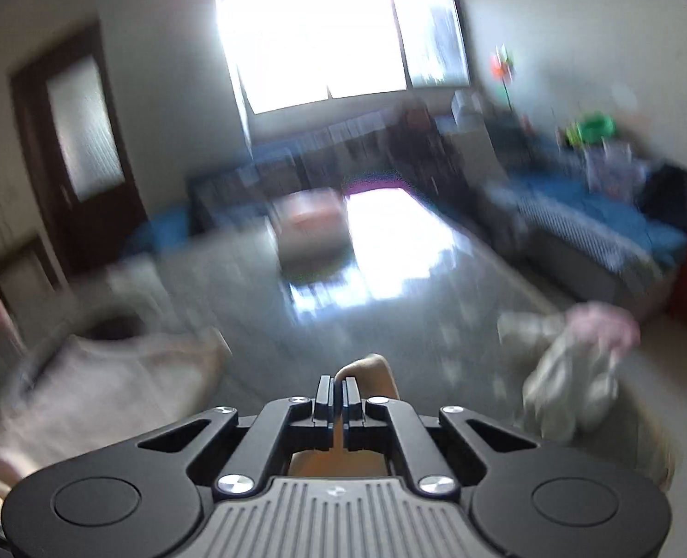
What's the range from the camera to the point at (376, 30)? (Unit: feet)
about 7.9 feet

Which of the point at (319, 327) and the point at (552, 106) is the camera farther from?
the point at (552, 106)

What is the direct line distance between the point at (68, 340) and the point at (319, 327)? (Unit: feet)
about 1.4 feet

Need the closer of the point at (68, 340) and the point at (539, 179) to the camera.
the point at (68, 340)

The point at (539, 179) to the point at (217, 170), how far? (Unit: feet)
about 6.5 feet

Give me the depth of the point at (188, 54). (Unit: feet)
about 5.4 feet

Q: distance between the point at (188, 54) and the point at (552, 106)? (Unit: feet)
about 8.0 feet

